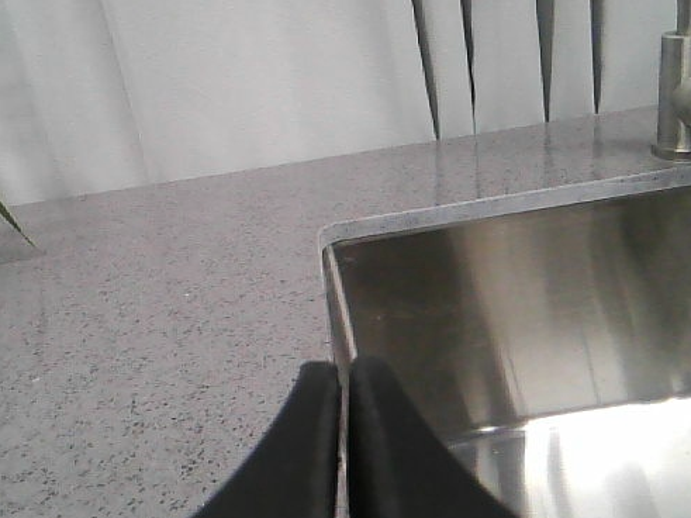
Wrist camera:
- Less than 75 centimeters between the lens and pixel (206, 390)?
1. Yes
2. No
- 1.
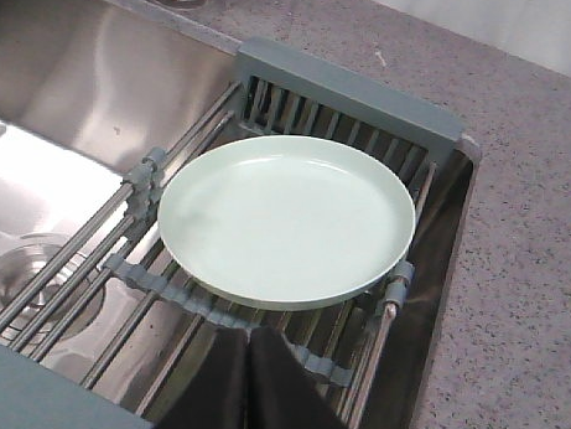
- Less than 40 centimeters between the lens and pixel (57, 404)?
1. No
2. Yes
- 2.
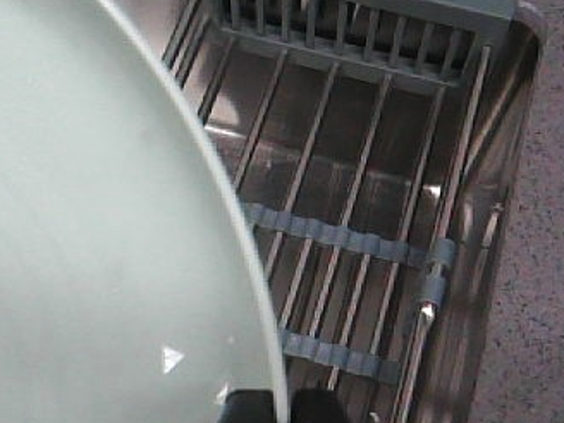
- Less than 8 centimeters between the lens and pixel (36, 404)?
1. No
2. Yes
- 1.
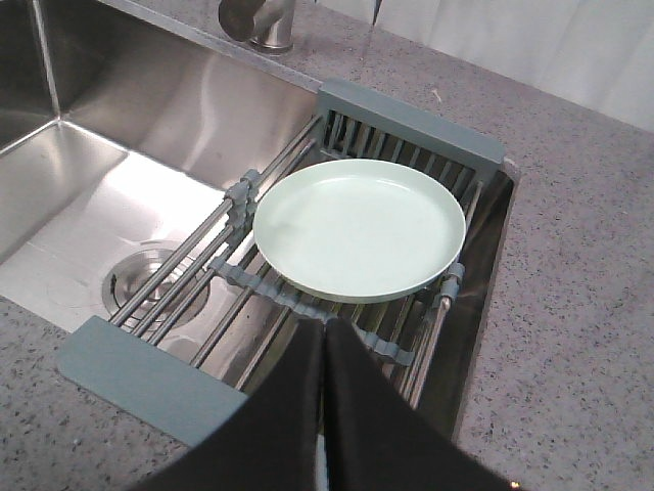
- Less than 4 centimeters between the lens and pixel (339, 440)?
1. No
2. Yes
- 1.
